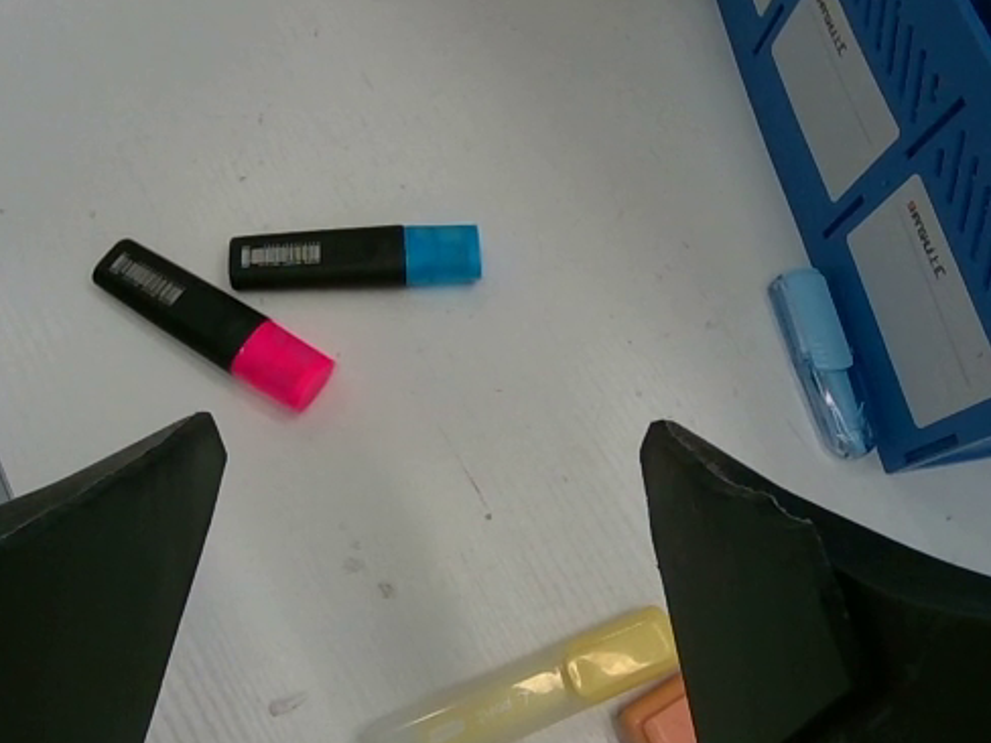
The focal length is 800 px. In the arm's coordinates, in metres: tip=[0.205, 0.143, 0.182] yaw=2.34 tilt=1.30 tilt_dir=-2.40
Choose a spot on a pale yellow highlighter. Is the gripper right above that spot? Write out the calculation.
Pale yellow highlighter: at (524, 693)
Where the gripper would land: (397, 571)
Error right in the picture ≈ 0.047 m
Error up in the picture ≈ -0.042 m
Picture right, in the arm's axes = (cos(yaw), sin(yaw)) = (cos(2.34), sin(2.34)) = (-0.696, 0.718)
Picture up, in the arm's axes = (-sin(yaw), cos(yaw)) = (-0.718, -0.696)
Move = error right * picture right + error up * picture up = 0.047 * (-0.696, 0.718) + (-0.042) * (-0.718, -0.696) = (-0.003, 0.063) m
New position = tip + move = (0.205, 0.143) + (-0.003, 0.063) = (0.202, 0.206) m
Length of the move = sqrt((-0.003)^2 + 0.063^2) = 0.063 m
Lined up (within 0.02 m)? 0.063 >= 0.02, so no
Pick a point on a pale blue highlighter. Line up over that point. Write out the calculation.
Pale blue highlighter: at (823, 362)
Where the gripper would land: (397, 571)
Error right in the picture ≈ 0.177 m
Error up in the picture ≈ 0.088 m
Picture right, in the arm's axes = (cos(yaw), sin(yaw)) = (cos(2.34), sin(2.34)) = (-0.696, 0.718)
Picture up, in the arm's axes = (-sin(yaw), cos(yaw)) = (-0.718, -0.696)
Move = error right * picture right + error up * picture up = 0.177 * (-0.696, 0.718) + 0.088 * (-0.718, -0.696) = (-0.186, 0.066) m
New position = tip + move = (0.205, 0.143) + (-0.186, 0.066) = (0.019, 0.209) m
Length of the move = sqrt((-0.186)^2 + 0.066^2) = 0.197 m
Lined up to begin with (within 0.02 m)? 0.197 >= 0.02, so no
